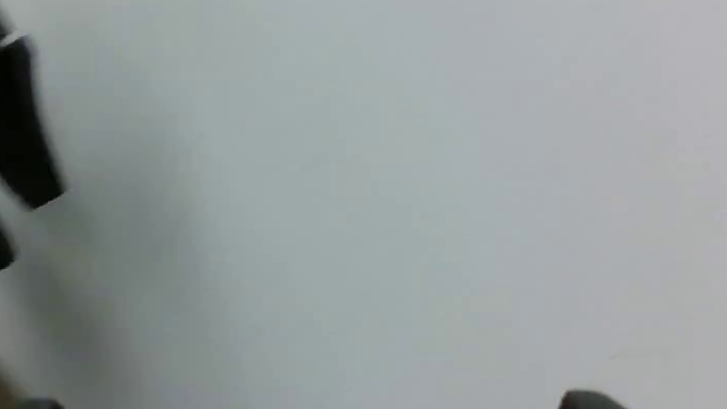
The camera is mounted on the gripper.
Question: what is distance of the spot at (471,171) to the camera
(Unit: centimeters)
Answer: 39.3 centimeters

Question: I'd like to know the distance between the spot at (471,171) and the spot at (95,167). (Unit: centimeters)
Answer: 21.6 centimeters

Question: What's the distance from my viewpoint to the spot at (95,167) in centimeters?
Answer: 49.7 centimeters

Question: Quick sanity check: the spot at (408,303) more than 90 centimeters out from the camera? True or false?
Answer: false

